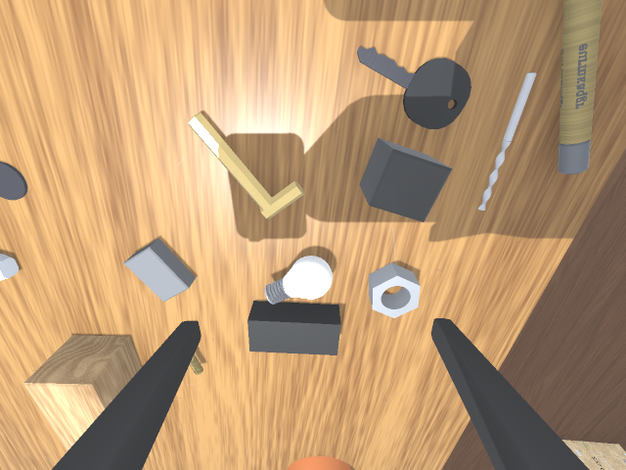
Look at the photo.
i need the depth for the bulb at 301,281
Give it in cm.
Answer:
14.6cm
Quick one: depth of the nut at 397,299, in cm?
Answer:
16.9cm
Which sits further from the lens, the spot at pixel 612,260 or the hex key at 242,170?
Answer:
the spot at pixel 612,260
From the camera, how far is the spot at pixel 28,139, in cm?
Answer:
13.8cm
